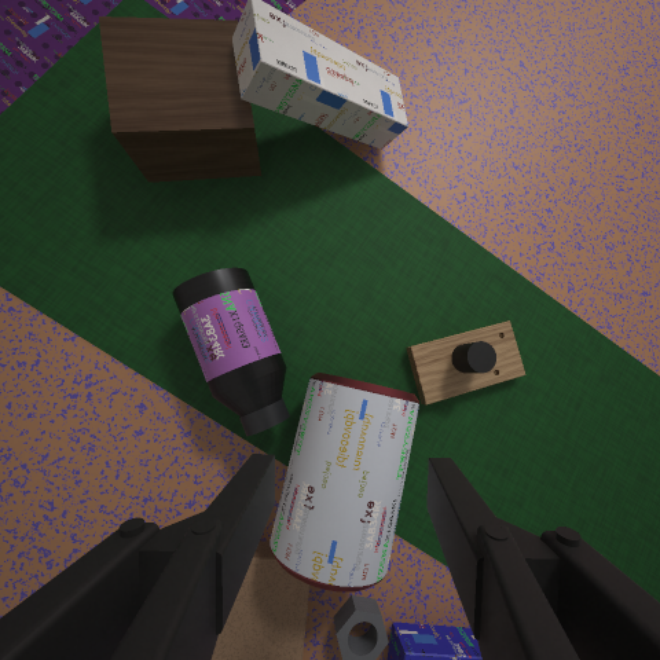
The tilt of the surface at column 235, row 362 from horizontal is 3°.
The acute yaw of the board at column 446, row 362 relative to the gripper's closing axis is 16°.
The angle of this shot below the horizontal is 81°.
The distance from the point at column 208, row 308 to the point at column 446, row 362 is 6.9 in.
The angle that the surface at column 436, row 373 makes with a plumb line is 90°.
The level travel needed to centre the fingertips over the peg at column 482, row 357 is 4.9 in.
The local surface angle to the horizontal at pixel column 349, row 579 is 10°.
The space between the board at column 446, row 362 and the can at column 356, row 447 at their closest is 0.9 in.
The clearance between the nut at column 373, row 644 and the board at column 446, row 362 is 5.7 in.
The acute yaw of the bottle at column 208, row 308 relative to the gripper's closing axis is 66°.
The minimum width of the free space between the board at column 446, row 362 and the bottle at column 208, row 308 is 3.8 in.
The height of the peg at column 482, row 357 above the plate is 1.0 in.
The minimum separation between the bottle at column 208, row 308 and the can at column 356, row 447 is 0.3 in.
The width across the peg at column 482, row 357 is 0.9 in.
